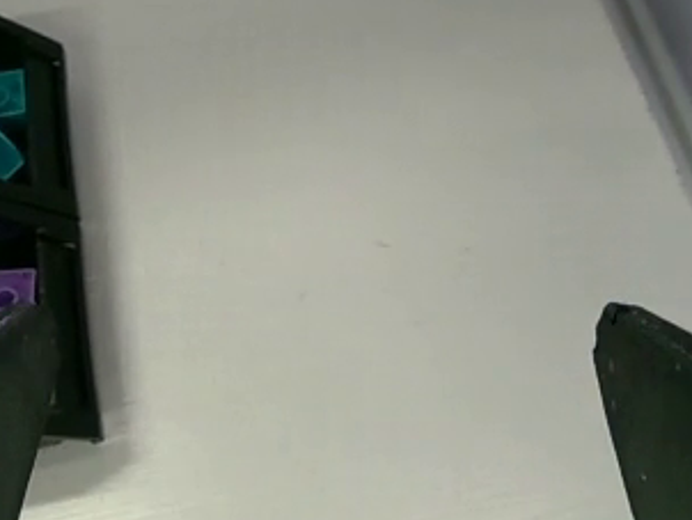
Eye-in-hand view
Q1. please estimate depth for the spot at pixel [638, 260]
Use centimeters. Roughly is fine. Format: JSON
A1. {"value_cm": 50}

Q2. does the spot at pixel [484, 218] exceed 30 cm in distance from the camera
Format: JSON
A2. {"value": true}

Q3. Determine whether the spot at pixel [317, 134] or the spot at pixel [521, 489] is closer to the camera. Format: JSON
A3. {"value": "spot at pixel [521, 489]"}

